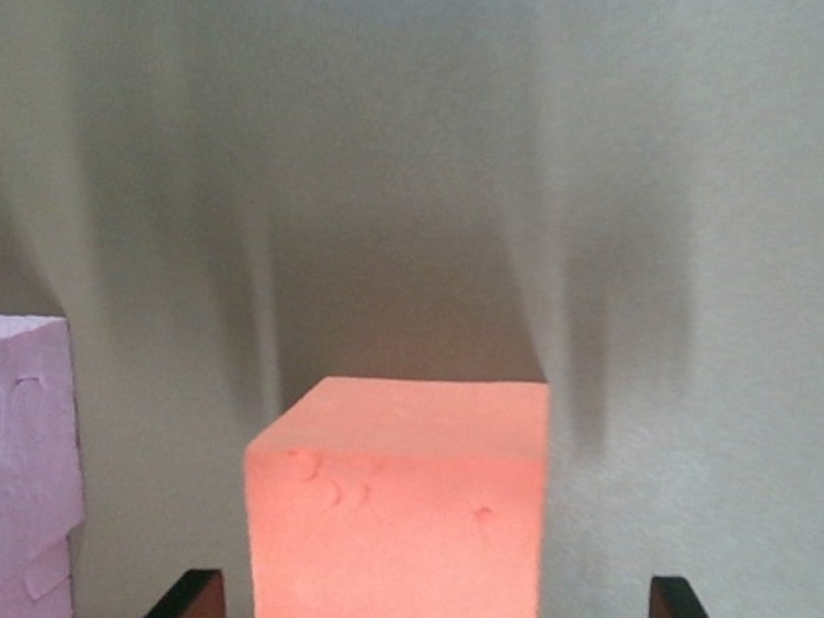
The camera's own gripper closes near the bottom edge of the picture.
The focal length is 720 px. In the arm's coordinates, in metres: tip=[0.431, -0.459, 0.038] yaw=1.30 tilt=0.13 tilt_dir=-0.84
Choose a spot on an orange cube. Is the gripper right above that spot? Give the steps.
Orange cube: pixel (398, 542)
Where the gripper would land: (438, 613)
Offset right in the image ≈ -0.006 m
Offset up in the image ≈ 0.024 m
Image right, in the arm's axes = (cos(yaw), sin(yaw)) = (cos(1.30), sin(1.30)) = (0.267, 0.964)
Image up, in the arm's axes = (-sin(yaw), cos(yaw)) = (-0.964, 0.267)
Move = offset right × image right + offset up × image up = -0.006 × (0.267, 0.964) + 0.024 × (-0.964, 0.267) = (-0.025, 0.001) m
Goal = tip + move = (0.431, -0.459) + (-0.025, 0.001) = (0.406, -0.458) m
Length of the move = √((-0.025)² + 0.001²) = 0.025 m
Lined up (within 0.02 m)? 0.025 ≥ 0.02, so no
